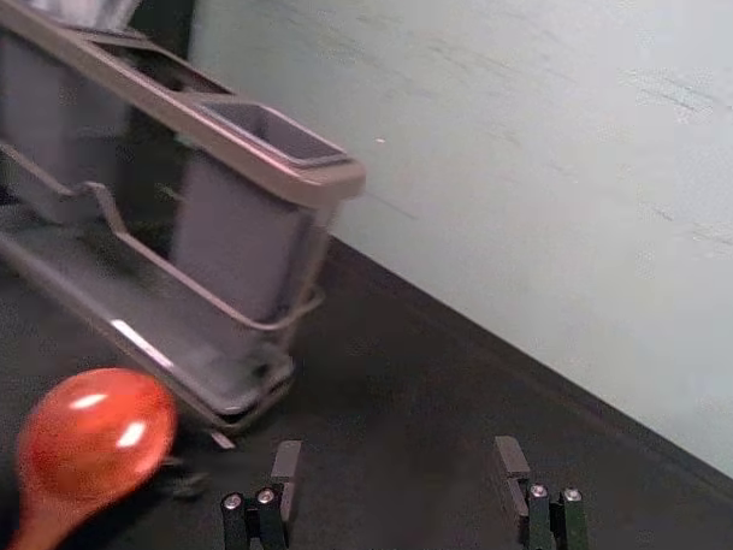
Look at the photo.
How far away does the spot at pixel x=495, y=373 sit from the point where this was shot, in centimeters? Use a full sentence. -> The camera is separated from the spot at pixel x=495, y=373 by 42.7 cm.
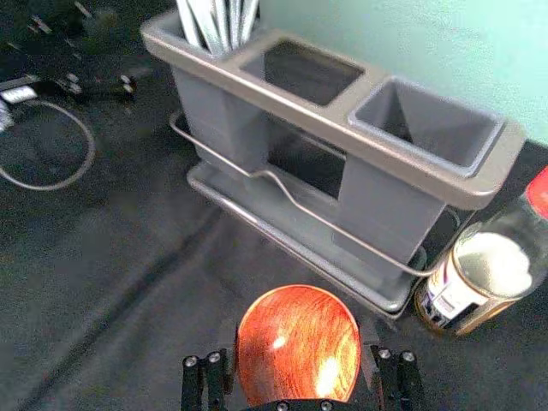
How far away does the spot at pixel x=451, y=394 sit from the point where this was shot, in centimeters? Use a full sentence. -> The camera is separated from the spot at pixel x=451, y=394 by 24.1 cm.
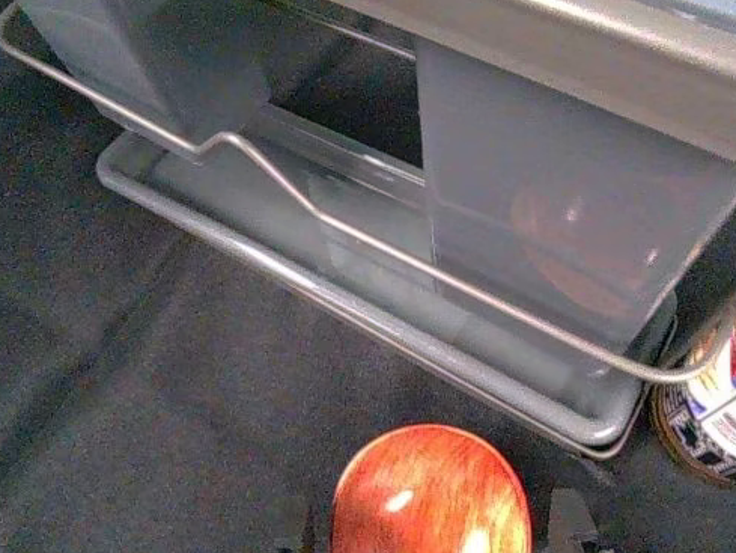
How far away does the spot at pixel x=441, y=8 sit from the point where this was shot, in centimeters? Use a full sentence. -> The camera is separated from the spot at pixel x=441, y=8 by 8.1 cm.
